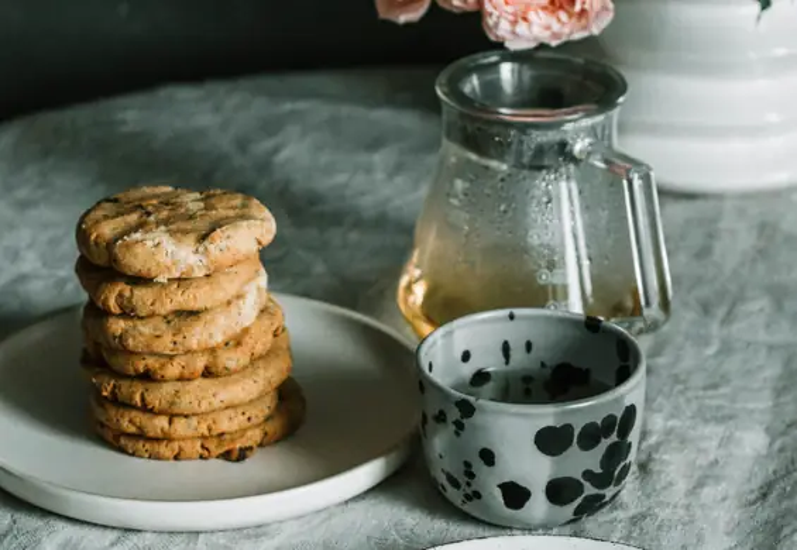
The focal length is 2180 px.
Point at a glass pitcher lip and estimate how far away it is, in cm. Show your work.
Position in the image: (532, 113)
Edge pixels: (436, 83), (627, 89)
Size in the image = sqrt((627 - 436)^2 + (89 - 83)^2) = 191 px
Real size: about 8.0 cm
Depth = focal length * real size / size in the image = 2180 * 8.0 / 191 = 91.3 cm
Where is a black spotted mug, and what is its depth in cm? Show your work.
Position in the image: (531, 413)
Edge pixels: (423, 411), (641, 416)
Size in the image = sqrt((641 - 423)^2 + (416 - 411)^2) = 218 px
Real size: about 8.0 cm
Depth = focal length * real size / size in the image = 2180 * 8.0 / 218 = 80.0 cm
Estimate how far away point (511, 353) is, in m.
0.844
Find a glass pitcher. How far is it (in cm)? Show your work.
Position in the image: (536, 198)
Edge pixels: (505, 51), (556, 308)
Size in the image = sqrt((556 - 505)^2 + (308 - 51)^2) = 262 px
Real size: about 11.0 cm
Depth = focal length * real size / size in the image = 2180 * 11.0 / 262 = 91.5 cm
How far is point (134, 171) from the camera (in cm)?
114.2
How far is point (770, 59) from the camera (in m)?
1.079
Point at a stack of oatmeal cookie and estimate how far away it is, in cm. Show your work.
Position in the image: (184, 325)
Edge pixels: (153, 186), (215, 457)
Size in the image = sqrt((215 - 153)^2 + (457 - 186)^2) = 278 px
Real size: about 10.5 cm
Depth = focal length * real size / size in the image = 2180 * 10.5 / 278 = 82.3 cm
